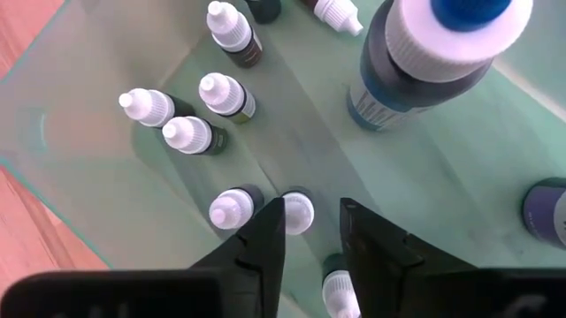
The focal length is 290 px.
In the pointing direction, the distance still to close between the jaws and the small bottle seen at (234, 36) is 5 cm.
For the fingertips to be even with the dark bottle seen at (150, 106), the arm must advance 3 cm.
Reaching the white cap seen at (339, 294) means the fingers travel 1 cm to the right, 4 cm down and 0 cm back.
To aim the arm at the dark bottle seen at (150, 106), jog it 7 cm to the left and 3 cm up.
